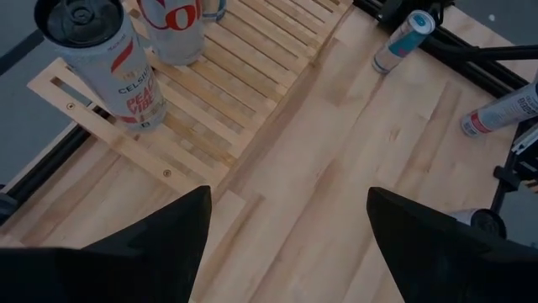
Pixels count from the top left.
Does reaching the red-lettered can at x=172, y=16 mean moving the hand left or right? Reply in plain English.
In the photo, the red-lettered can at x=172, y=16 is found to the left of the gripper.

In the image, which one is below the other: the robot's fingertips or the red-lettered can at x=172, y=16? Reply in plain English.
The robot's fingertips appear below the red-lettered can at x=172, y=16 in the image.

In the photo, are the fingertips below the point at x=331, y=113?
Yes.

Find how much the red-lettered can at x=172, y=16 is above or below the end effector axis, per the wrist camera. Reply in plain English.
Looking through the wrist camera, the vertical separation between the gripper's forward line and the red-lettered can at x=172, y=16 is 3.6 in up.

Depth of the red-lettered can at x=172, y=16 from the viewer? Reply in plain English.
From where the picture was taken, the red-lettered can at x=172, y=16 is about 10.6 in away.

